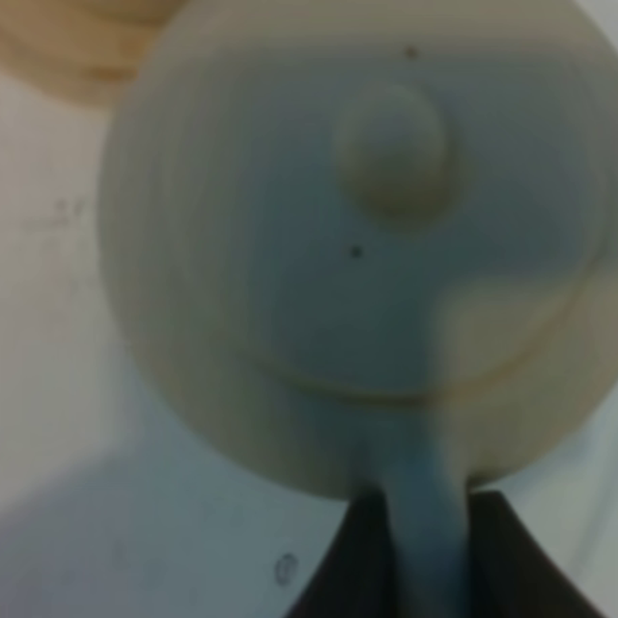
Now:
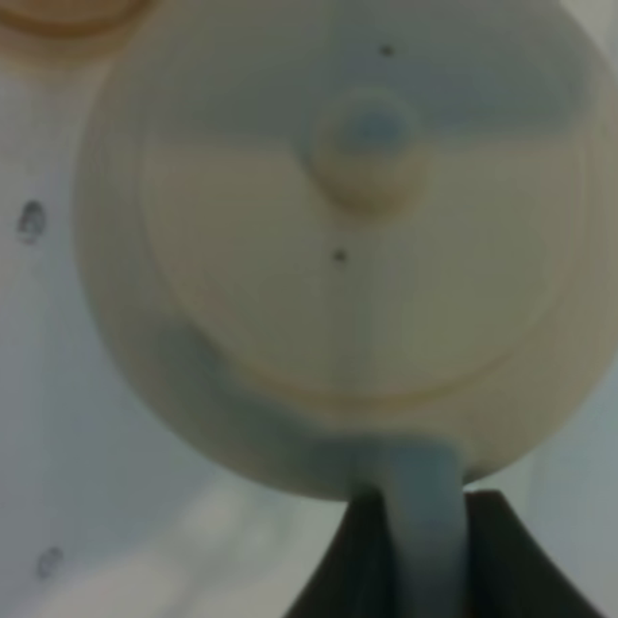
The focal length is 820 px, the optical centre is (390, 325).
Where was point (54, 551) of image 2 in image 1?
[284, 560]
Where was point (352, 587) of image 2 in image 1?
on the gripper
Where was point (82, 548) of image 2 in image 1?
[311, 554]
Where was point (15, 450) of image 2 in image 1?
[224, 470]
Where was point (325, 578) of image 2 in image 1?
on the gripper
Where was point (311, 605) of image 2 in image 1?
on the gripper
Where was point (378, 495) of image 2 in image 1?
on the gripper
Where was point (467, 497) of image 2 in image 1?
on the gripper
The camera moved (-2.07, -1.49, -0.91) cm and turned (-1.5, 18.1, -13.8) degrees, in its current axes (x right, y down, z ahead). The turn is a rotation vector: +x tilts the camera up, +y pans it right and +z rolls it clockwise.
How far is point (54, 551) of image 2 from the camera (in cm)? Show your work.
Same point in image 1: (284, 560)
Lens distortion: small
Corrected for the turn = (284, 560) rotated by (1.5, -18.1, 13.8) degrees = (-55, 493)
Shift in x = -55 - 54 = -109 px
Pixels from centre = -55 - 390 = -445 px
Depth = (focal length * move right - pixels from centre * move ahead) / shift = (820 * (-2.07) - (-445) * (-0.91)) / (-109) = (-1697.4 - 404.95) / (-109) = -2102.35 / (-109) = 19.3 cm
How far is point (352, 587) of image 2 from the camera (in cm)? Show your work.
Same point in image 1: it moves with the camera, so can't triangulate
Estimated depth ≈ 9.0 cm
